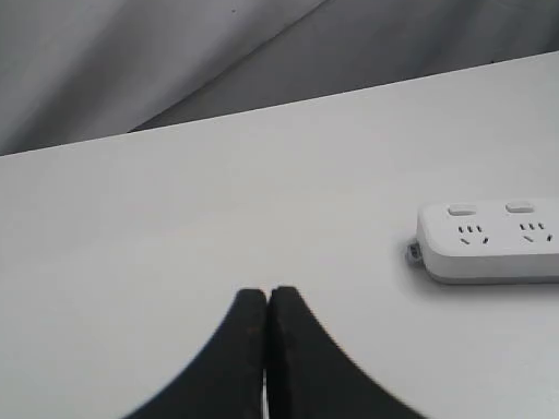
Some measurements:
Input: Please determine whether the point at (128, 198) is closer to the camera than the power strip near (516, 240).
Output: no
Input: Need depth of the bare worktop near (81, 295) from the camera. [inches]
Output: 16.5 inches
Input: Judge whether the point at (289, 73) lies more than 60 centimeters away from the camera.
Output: yes
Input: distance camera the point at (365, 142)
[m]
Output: 0.580 meters
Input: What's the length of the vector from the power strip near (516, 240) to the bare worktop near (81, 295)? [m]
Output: 0.322 meters
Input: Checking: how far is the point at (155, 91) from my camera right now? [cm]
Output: 81.3 centimeters
